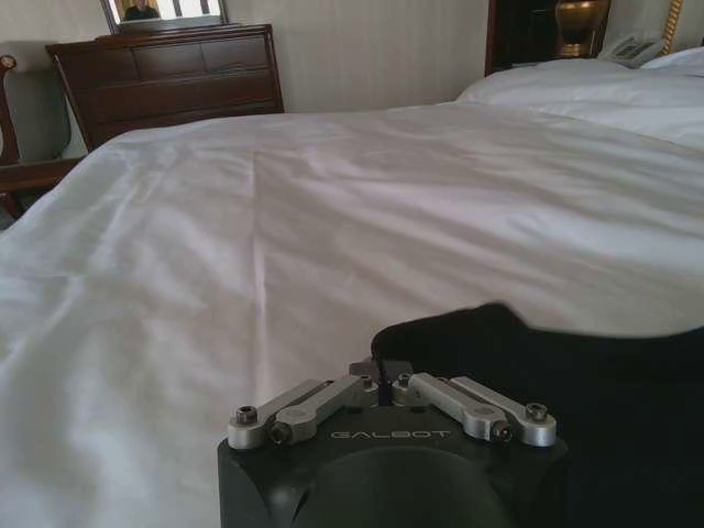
Which is more close to camera, the surface at 592,111 or the surface at 345,30?
The nearer one is the surface at 592,111.
Looking at this photo, is the surface at 631,268 or the surface at 118,273 farther from where the picture was taken?
the surface at 118,273
how far apart the surface at 592,111 and the surface at 118,273
It's about 92.9 centimetres.
How far does the surface at 409,50 lie from the point of view of this shot?
Maybe 305.2 centimetres.
For this photo, is the surface at 528,169 or the surface at 101,164 closer to the camera?
The surface at 528,169, I think.
